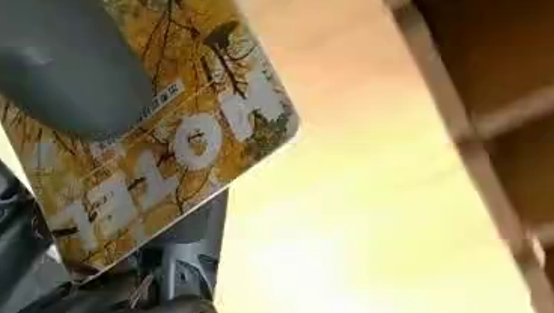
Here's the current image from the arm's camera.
* **depth to point (319,72) (centimetres):** 24
* **point (359,38) to point (348,172) dist (centimetres):** 6
* **camera range to point (464,203) (centimetres):** 30
* **viewer distance to point (408,268) (centimetres):** 32
* **deeper of point (319,203) and point (359,38):** point (319,203)
* **nearer of point (348,172) and point (544,30):** point (544,30)
* **distance from point (544,30) to point (319,72) (centimetres):** 11
* **Distance (point (464,203), point (408,268)) (centimetres):** 5
